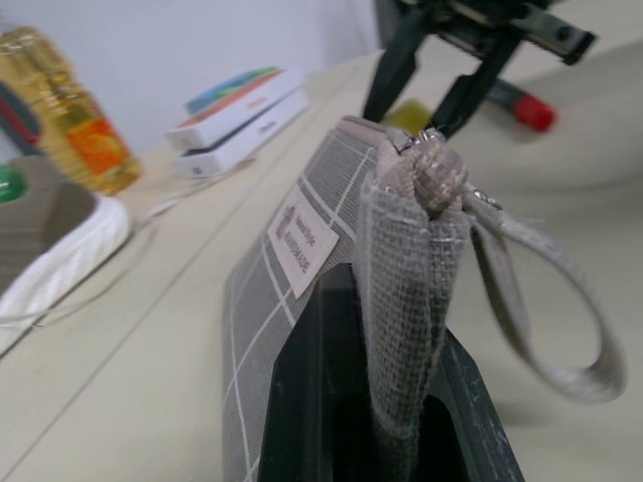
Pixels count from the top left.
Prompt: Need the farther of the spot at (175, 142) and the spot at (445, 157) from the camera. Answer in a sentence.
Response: It's the spot at (175, 142).

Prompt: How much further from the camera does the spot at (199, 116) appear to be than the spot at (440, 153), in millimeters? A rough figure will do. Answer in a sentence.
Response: The spot at (199, 116) is 428 mm farther back.

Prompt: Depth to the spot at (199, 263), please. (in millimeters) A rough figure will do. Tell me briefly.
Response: Approximately 303 mm.

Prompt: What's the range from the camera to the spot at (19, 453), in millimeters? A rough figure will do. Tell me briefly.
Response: Estimated at 209 mm.

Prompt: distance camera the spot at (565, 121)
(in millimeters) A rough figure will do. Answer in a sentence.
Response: I'd say 257 mm.

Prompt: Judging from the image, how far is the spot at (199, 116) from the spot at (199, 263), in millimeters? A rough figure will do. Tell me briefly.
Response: approx 262 mm

